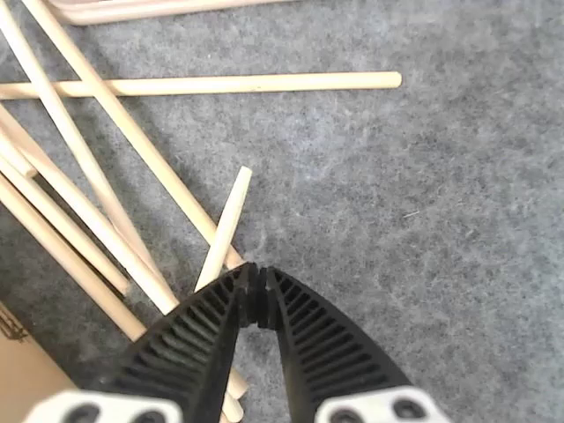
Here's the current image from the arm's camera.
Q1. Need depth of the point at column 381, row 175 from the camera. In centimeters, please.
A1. Approximately 14.0 cm.

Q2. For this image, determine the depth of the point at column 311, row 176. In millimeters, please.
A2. Approximately 141 mm.

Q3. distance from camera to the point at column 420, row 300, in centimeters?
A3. Approximately 13.4 cm.

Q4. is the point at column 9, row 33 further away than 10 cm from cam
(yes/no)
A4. Yes.

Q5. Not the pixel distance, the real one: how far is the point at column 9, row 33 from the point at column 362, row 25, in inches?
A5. Approximately 5.0 in.

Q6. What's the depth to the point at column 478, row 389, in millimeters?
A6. Approximately 130 mm.

